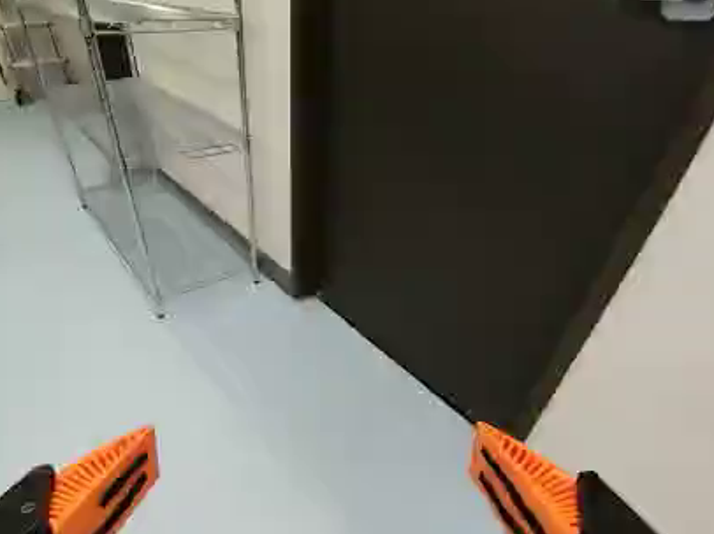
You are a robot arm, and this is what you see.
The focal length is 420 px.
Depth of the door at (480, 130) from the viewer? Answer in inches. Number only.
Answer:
36.9
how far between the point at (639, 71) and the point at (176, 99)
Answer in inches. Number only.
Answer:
64.9
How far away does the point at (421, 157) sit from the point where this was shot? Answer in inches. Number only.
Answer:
42.0
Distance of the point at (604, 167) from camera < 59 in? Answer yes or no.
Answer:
Yes
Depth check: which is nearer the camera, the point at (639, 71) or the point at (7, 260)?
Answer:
point at (639, 71)
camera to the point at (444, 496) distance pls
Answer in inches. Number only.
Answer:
38.0
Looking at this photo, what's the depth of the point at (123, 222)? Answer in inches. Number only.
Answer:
79.3
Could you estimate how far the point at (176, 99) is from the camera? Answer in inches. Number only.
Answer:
71.2
